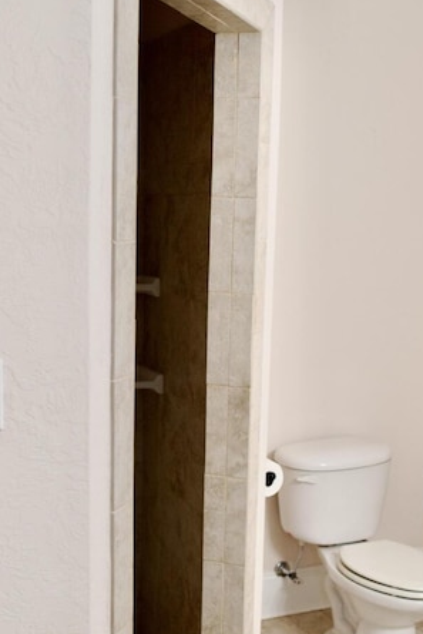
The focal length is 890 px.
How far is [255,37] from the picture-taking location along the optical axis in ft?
6.98

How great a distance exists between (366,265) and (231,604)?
1.45 meters

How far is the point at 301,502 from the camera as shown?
2958 millimetres

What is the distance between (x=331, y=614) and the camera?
3.26 metres

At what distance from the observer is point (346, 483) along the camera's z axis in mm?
2986

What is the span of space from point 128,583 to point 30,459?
34 cm

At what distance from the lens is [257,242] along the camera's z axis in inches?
85.4

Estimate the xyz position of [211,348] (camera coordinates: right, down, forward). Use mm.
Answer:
(0, 81, 2234)

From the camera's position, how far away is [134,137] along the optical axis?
1.55 meters

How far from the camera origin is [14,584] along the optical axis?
144cm

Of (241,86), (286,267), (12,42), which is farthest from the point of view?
(286,267)

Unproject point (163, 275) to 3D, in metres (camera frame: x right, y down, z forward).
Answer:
(-0.15, -0.13, 2.77)

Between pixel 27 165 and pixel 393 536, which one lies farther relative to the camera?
pixel 393 536

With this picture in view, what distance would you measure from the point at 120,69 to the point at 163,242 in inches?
50.0

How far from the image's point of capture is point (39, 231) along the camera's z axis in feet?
4.61

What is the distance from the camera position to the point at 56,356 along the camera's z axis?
1.44 m

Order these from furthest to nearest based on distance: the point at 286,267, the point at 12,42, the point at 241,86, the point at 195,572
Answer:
the point at 286,267 > the point at 195,572 > the point at 241,86 > the point at 12,42

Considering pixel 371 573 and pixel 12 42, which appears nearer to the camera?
pixel 12 42

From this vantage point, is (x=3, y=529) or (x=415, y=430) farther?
(x=415, y=430)

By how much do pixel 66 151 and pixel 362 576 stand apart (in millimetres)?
1805

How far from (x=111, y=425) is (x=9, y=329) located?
0.26m

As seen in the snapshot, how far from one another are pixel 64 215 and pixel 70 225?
0.7 inches

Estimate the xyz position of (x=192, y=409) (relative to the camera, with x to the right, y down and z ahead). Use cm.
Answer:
(-5, 27, 253)
